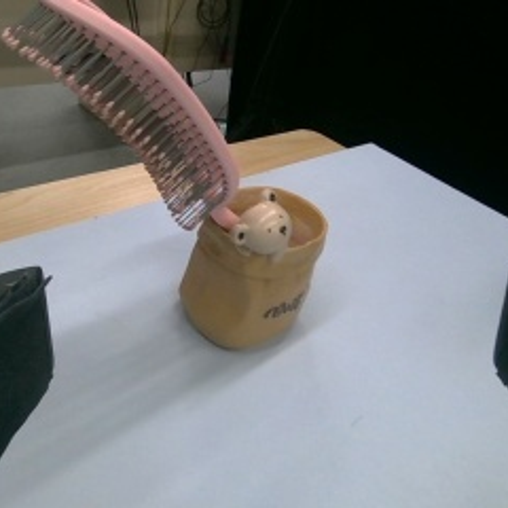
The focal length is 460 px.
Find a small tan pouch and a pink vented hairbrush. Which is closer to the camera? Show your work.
Small tan pouch: at (244, 291), depth ≈ 26.0 cm
Pink vented hairbrush: at (123, 79), depth ≈ 16.8 cm
Compare the depths: 16.8 < 26.0
Closer to the camera: pink vented hairbrush
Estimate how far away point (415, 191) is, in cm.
51.9
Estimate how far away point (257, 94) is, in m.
1.45
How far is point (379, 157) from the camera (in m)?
0.58
